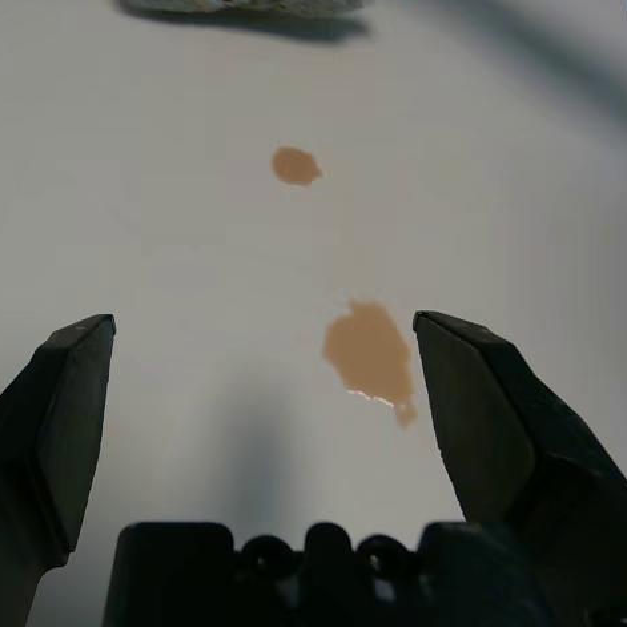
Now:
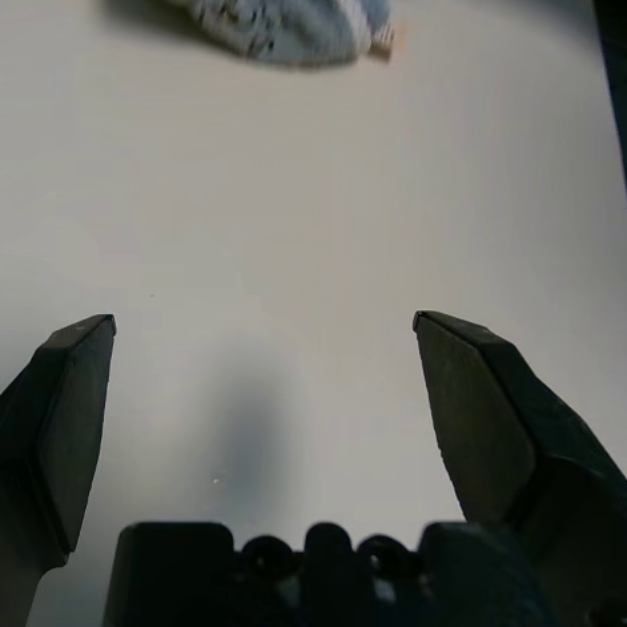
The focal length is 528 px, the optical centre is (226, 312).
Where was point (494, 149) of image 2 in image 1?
[549, 236]
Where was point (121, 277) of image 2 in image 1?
[184, 319]
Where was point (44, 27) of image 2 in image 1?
[134, 91]
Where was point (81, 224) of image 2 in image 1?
[151, 266]
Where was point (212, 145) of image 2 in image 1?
[277, 207]
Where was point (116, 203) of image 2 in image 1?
[185, 250]
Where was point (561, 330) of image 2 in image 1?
[616, 419]
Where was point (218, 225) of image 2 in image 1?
[279, 281]
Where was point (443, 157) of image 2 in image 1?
[498, 239]
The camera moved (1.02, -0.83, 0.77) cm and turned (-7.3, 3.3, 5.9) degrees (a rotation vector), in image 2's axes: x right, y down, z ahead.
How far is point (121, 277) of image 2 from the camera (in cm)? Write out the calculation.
In image 1: (184, 319)
Lens distortion: small
Without the rotation = (184, 319) rotated by (7.3, -3.3, -5.9) degrees = (150, 257)
Shift in x = 150 - 121 = 29 px
Pixels from centre = 150 - 226 = -76 px
Depth = (focal length · move right - pixels from centre · move ahead) / shift = (528 · 1.02 - (-76) · 0.77) / 29 = (538.56 - (-58.52)) / 29 = 597.08 / 29 = 20.6 cm
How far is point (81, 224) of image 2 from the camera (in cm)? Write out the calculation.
In image 1: (151, 266)
Lens distortion: small
Without the rotation = (151, 266) rotated by (7.3, -3.3, -5.9) degrees = (110, 206)
Shift in x = 110 - 81 = 29 px
Pixels from centre = 110 - 226 = -116 px
Depth = (focal length · move right - pixels from centre · move ahead) / shift = (528 · 1.02 - (-116) · 0.77) / 29 = (538.56 - (-89.32)) / 29 = 627.88 / 29 = 21.7 cm
